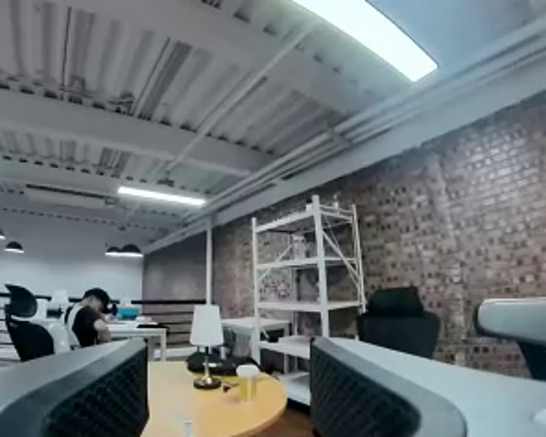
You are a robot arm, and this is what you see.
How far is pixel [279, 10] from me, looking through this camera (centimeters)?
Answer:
159.1 centimeters
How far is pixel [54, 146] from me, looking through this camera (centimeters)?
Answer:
281.3 centimeters
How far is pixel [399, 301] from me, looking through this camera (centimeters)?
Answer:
155.7 centimeters
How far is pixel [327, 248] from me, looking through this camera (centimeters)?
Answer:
299.6 centimeters
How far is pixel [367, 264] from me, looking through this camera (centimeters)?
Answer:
263.0 centimeters
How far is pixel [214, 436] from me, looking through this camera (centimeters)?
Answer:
69.7 centimeters
